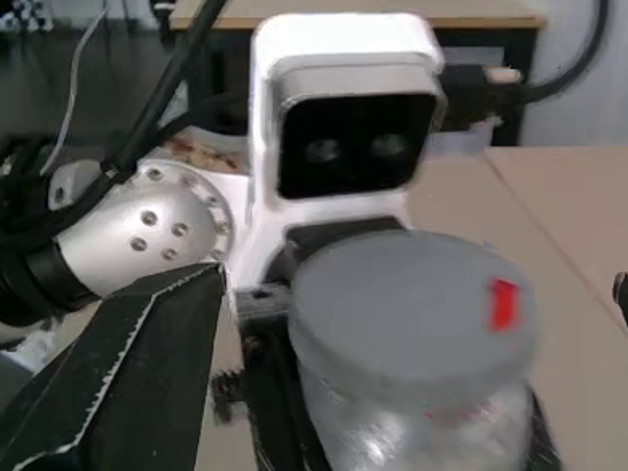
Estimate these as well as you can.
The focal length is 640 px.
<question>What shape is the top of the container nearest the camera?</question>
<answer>It is round, like a flat disc.</answer>
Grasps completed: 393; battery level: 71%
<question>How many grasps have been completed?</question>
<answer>393 grasps</answer>
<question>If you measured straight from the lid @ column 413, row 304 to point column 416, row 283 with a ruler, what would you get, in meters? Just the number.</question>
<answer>0.008</answer>
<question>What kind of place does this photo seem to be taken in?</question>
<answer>An indoor robotics workspace</answer>
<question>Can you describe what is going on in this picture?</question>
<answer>A clear container with a grey lid is in the foreground, right in front of a robot arm fitted with a white mount and a dark-faced camera. Black cables run around the arm, and a dark gripper finger reaches in from the lower left. Pale tan tabletops are visible behind.</answer>
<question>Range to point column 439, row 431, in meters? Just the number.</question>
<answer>0.102</answer>
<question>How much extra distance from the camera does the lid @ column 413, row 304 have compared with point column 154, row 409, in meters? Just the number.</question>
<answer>0.037</answer>
